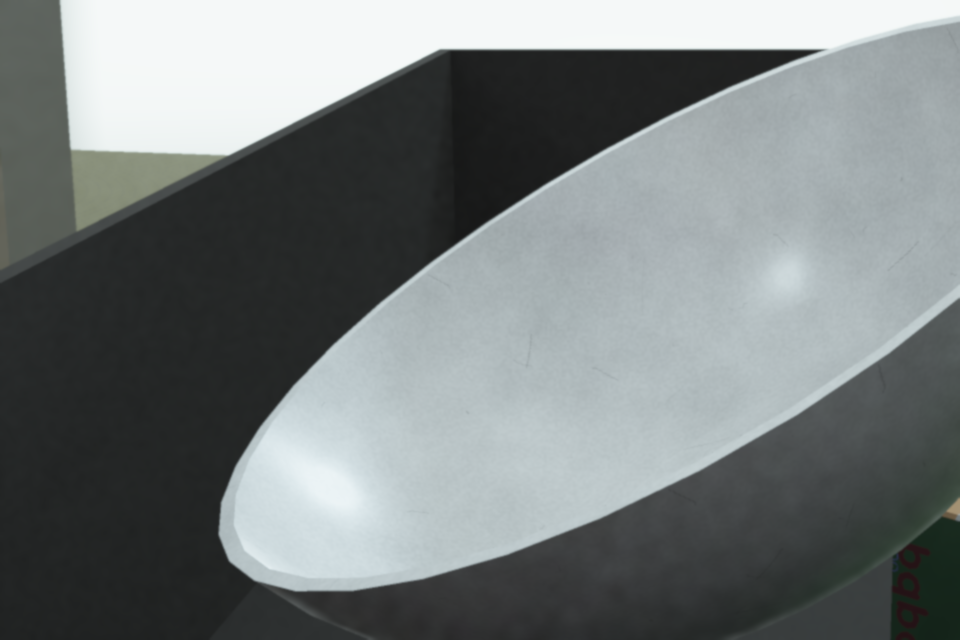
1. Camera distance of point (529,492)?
It's about 16 in away.
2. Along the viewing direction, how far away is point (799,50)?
Looks like 30 in.
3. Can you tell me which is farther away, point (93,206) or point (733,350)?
I think point (93,206).
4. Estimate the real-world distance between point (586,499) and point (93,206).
Close to 183 in.
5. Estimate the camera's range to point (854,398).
Roughly 11 in.
